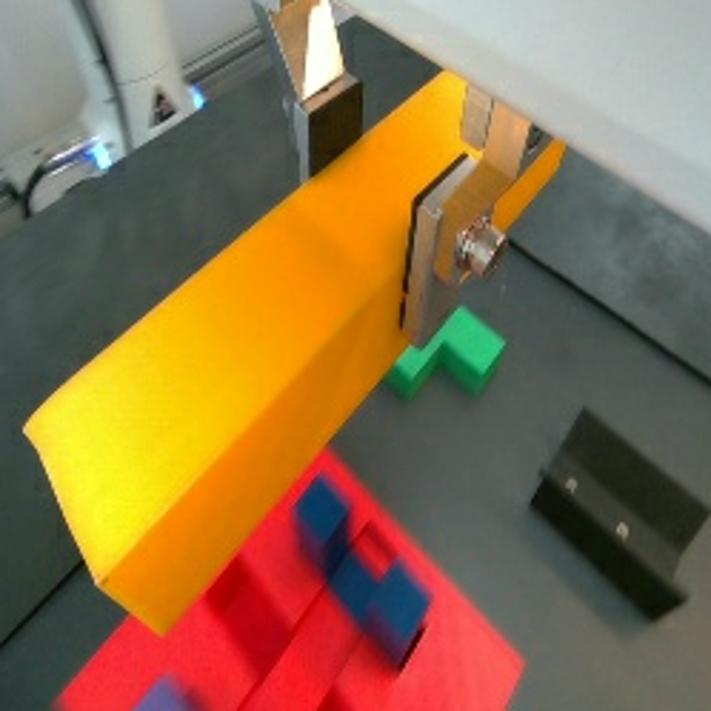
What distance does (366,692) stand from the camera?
304mm

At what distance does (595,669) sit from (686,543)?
0.409 feet

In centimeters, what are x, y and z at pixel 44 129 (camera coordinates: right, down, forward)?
(-53.1, -28.9, 74.3)

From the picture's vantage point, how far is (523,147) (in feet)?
0.351

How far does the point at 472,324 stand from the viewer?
1.623ft

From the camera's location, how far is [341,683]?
1.004 ft

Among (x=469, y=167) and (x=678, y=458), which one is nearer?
(x=469, y=167)

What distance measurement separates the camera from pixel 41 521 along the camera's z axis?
368 mm

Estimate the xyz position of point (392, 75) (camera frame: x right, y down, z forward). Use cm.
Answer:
(4.8, -27.1, 57.7)

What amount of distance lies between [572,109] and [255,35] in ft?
3.308

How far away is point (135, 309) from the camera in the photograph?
409 millimetres

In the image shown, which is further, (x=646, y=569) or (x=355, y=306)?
(x=646, y=569)

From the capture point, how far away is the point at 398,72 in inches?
22.94

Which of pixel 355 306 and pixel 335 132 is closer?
pixel 355 306

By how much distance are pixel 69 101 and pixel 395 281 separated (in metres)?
0.861

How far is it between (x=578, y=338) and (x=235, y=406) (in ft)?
1.674

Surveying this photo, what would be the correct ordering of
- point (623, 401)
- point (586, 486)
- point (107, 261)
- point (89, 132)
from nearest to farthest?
point (107, 261) → point (586, 486) → point (623, 401) → point (89, 132)

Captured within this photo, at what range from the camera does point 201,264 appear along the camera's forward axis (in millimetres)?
444

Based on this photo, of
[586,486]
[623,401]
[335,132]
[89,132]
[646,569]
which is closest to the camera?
[335,132]

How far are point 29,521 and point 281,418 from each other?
36.4 centimetres

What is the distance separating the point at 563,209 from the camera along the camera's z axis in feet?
1.853

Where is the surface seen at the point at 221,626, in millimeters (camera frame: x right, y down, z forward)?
(-98, 148, 320)
